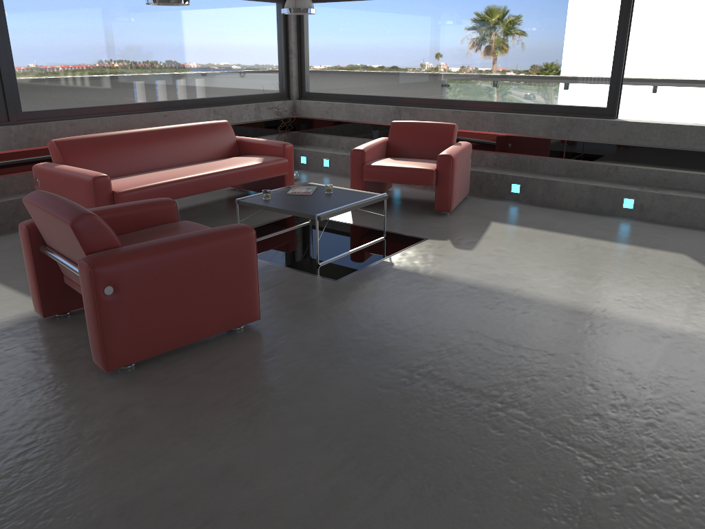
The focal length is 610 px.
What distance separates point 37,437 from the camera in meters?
2.81

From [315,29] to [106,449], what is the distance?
25.1 feet

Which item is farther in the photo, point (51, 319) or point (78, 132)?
point (78, 132)

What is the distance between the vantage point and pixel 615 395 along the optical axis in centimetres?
317

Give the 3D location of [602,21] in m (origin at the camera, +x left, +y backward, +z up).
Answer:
(-2.76, -6.73, 2.68)

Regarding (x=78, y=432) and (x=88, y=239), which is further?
(x=88, y=239)

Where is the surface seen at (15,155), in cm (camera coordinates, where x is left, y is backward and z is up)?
(344, -623, 111)

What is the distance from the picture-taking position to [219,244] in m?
3.58

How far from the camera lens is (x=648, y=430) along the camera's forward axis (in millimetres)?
2881

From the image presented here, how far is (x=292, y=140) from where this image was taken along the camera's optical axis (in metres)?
9.54

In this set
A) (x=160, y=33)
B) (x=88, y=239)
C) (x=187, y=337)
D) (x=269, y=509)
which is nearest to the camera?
(x=269, y=509)

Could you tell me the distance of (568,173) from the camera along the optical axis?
7.21 metres

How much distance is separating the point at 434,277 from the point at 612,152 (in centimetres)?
335

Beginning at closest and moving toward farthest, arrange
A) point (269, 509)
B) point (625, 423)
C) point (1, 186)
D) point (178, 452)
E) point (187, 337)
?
point (269, 509) < point (178, 452) < point (625, 423) < point (187, 337) < point (1, 186)

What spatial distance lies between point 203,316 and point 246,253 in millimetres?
457

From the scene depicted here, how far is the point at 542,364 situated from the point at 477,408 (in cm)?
65

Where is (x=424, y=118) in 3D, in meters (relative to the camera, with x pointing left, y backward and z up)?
(-0.96, -8.15, 1.94)

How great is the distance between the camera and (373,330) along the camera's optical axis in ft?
12.8

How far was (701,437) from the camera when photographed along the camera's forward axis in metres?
2.83

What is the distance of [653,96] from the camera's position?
8642 mm

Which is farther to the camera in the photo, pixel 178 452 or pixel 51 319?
pixel 51 319

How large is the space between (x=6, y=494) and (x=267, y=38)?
771cm

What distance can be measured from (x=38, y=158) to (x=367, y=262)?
3.82 m
